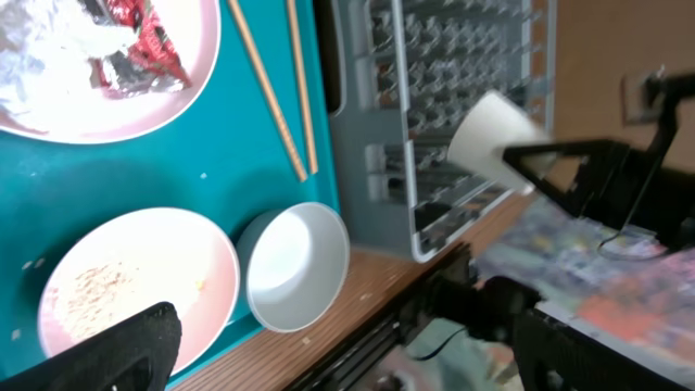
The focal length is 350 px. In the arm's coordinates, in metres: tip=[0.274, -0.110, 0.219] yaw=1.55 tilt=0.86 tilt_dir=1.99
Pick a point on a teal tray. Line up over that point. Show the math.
Teal tray: pixel (71, 185)
Where the gripper would land: (130, 220)
Gap right in the picture ≈ -0.024 m
Gap up in the picture ≈ 0.022 m
Picture right, in the arm's axes = (cos(yaw), sin(yaw)) = (cos(1.55), sin(1.55)) = (0.021, 1.000)
Picture up, in the arm's axes = (-sin(yaw), cos(yaw)) = (-1.000, 0.021)
Move = gap right × picture right + gap up × picture up = -0.024 × (0.021, 1.000) + 0.022 × (-1.000, 0.021) = (-0.023, -0.024) m
New position = tip + move = (0.274, -0.110) + (-0.023, -0.024) = (0.251, -0.134) m
Distance to move = √((-0.023)² + (-0.024)²) = 0.033 m
Already lined up (within 0.02 m)? 0.033 ≥ 0.02, so no
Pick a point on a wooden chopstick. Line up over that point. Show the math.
Wooden chopstick: pixel (240, 17)
Where the gripper would land: (130, 220)
Gap right in the picture ≈ 0.100 m
Gap up in the picture ≈ 0.159 m
Picture right, in the arm's axes = (cos(yaw), sin(yaw)) = (cos(1.55), sin(1.55)) = (0.021, 1.000)
Picture up, in the arm's axes = (-sin(yaw), cos(yaw)) = (-1.000, 0.021)
Move = gap right × picture right + gap up × picture up = 0.100 × (0.021, 1.000) + 0.159 × (-1.000, 0.021) = (-0.157, 0.103) m
New position = tip + move = (0.274, -0.110) + (-0.157, 0.103) = (0.117, -0.007) m
Distance to move = √((-0.157)² + 0.103²) = 0.188 m
Already lined up (within 0.02 m)? 0.188 ≥ 0.02, so no
